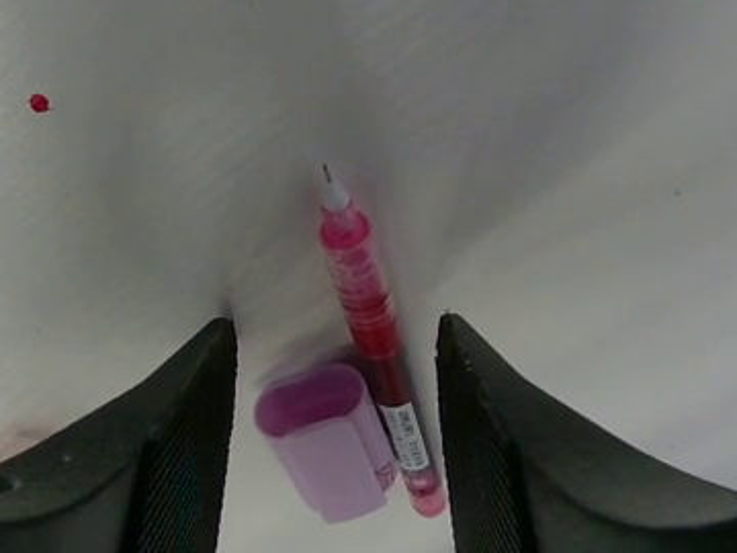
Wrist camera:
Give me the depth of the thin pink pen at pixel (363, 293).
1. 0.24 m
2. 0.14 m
2
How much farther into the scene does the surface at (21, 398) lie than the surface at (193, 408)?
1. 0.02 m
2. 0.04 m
2
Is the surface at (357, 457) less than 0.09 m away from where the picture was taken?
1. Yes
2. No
2
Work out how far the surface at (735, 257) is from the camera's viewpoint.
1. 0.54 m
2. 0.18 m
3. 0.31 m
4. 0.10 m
2
